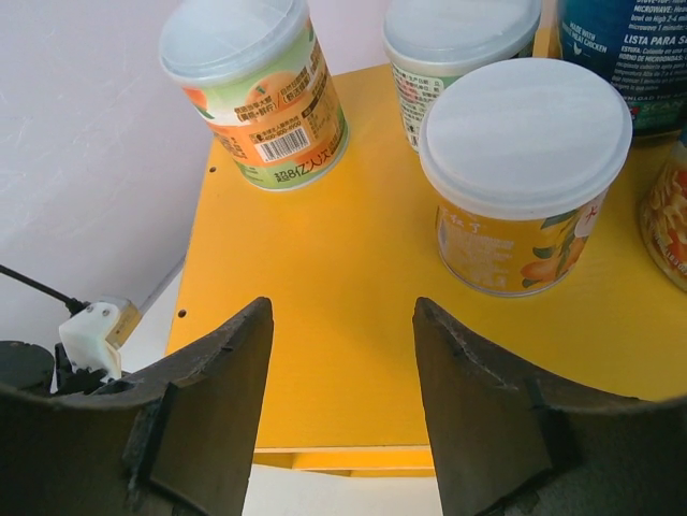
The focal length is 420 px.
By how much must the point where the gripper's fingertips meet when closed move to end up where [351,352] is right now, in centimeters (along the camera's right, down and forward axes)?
(0.4, 2.7, 4.4)

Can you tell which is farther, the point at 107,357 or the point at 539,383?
the point at 107,357

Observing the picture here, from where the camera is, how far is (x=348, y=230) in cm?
22.6

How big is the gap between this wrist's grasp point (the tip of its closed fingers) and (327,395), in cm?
5.8

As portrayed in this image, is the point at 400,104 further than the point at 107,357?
No

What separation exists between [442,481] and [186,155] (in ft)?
2.304

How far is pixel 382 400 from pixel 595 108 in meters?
0.134

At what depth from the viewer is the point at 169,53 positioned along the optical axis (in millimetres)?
194

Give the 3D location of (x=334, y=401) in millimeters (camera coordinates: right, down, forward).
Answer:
(-6, 63, 185)

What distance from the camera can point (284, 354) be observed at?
20.1 centimetres

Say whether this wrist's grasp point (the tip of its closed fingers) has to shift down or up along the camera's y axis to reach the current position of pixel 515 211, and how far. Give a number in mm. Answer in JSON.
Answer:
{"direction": "up", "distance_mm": 31}

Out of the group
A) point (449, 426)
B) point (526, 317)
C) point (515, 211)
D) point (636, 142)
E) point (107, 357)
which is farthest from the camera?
point (107, 357)

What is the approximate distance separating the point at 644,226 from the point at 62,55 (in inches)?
24.67

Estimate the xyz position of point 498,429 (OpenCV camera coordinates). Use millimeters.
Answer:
(25, 28, 68)

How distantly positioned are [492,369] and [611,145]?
0.084 meters

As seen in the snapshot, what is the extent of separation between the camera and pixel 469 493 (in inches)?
3.34

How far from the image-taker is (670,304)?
0.549 ft

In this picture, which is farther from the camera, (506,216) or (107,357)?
(107,357)

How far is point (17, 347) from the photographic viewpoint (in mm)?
300

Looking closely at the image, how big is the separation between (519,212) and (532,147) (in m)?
0.021

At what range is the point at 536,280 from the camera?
0.168m

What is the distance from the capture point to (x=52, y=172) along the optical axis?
21.86 inches

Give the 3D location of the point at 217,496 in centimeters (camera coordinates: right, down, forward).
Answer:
(-2.7, 4.9, 8.5)

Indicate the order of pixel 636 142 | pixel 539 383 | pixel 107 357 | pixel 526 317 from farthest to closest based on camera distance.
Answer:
pixel 107 357, pixel 636 142, pixel 526 317, pixel 539 383

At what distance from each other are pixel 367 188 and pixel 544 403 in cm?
18.7

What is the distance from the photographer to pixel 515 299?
0.606 feet

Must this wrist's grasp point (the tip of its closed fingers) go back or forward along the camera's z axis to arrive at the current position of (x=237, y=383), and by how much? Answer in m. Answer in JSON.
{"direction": "back", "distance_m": 0.050}
